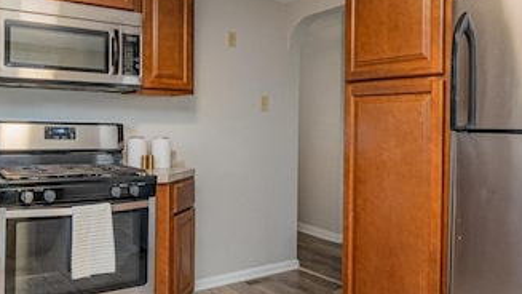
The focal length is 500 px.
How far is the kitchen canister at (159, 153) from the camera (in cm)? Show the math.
Opposite edges: (160, 137), (162, 170)
True span ≈ 20.6 cm
Apparent span = √((162 − 160)² + (170 − 137)²) = 33 px
Distance = focal length × true span ÷ apparent span = 500 × 20.6 ÷ 33 = 312.1 cm
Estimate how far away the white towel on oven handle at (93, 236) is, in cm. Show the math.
Opposite edges: (88, 204), (94, 276)
True span ≈ 35.5 cm
Apparent span = √((94 − 88)² + (276 − 204)²) = 72 px
Distance = focal length × true span ÷ apparent span = 500 × 35.5 ÷ 72 = 246.5 cm
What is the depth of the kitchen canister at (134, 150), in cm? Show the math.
Opposite edges: (136, 135), (136, 168)
True span ≈ 20.3 cm
Apparent span = 168 − 135 = 33 px
Distance = focal length × true span ÷ apparent span = 500 × 20.3 ÷ 33 = 307.6 cm
